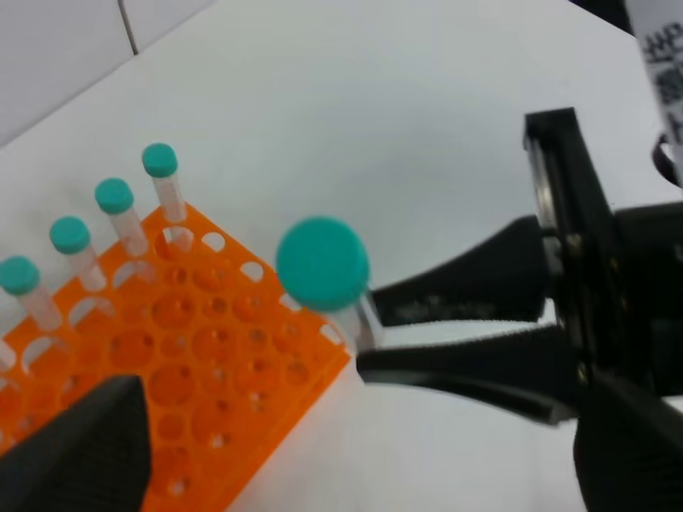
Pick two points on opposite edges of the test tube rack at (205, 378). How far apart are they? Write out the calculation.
Physical size ≈ 15.4 cm
Edges: (55, 294), (260, 465)
Size in pixels = √((260 - 55)² + (465 - 294)²) = 267 px
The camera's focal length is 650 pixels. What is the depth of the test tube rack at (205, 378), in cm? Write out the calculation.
Depth = focal length × physical size / size in pixels = 650 × 15.4 / 267 = 37.5 cm
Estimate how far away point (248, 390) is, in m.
0.374
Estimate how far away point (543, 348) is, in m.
0.207
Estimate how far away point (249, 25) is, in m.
0.593
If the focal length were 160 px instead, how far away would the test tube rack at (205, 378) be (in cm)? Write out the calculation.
Depth = focal length × physical size / size in pixels = 160 × 15.4 / 267 = 9.2 cm
